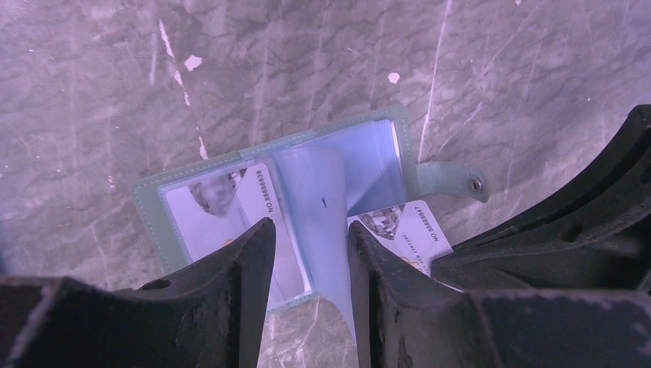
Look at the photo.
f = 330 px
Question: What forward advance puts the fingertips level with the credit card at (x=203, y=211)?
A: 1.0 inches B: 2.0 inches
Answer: A: 1.0 inches

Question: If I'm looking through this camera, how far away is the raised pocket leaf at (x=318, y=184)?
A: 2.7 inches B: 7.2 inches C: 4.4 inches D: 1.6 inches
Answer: B: 7.2 inches

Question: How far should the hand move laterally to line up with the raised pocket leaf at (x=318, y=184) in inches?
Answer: Right: 0.1 inches

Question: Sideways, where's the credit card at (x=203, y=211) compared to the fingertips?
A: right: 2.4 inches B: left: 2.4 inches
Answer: B: left: 2.4 inches

